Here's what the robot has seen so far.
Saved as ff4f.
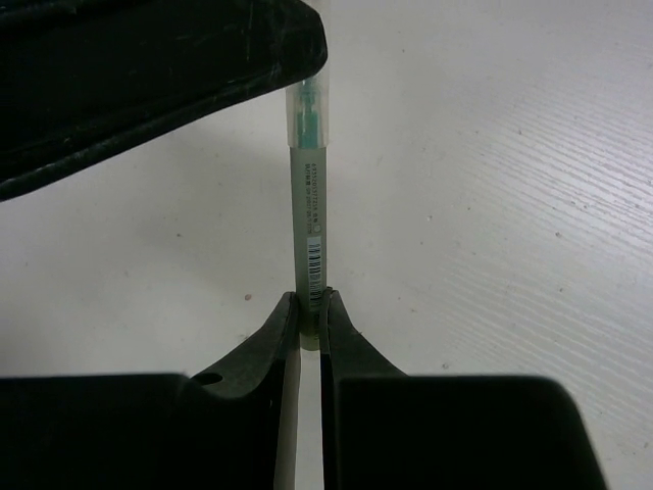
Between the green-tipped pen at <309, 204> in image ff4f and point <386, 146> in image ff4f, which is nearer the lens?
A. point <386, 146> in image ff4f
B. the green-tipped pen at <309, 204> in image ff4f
B. the green-tipped pen at <309, 204> in image ff4f
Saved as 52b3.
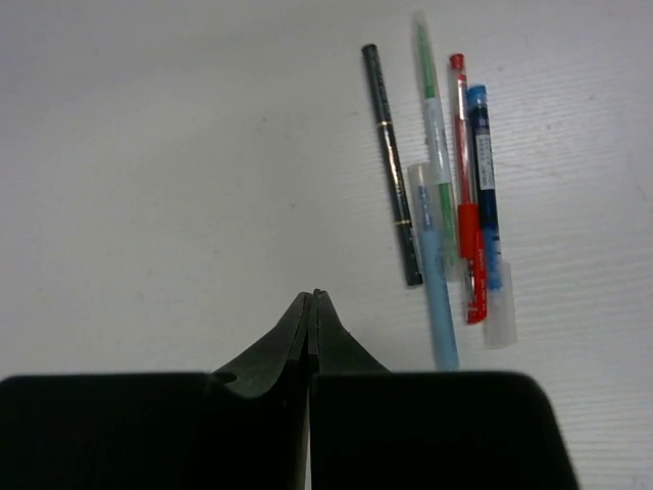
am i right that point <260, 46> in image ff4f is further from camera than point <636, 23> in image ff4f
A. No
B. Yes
A. No
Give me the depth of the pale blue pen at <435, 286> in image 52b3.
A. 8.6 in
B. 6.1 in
A. 8.6 in
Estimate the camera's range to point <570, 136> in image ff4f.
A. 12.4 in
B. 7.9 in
B. 7.9 in
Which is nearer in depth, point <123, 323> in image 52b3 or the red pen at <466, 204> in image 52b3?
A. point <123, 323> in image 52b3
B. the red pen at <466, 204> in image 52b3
B. the red pen at <466, 204> in image 52b3
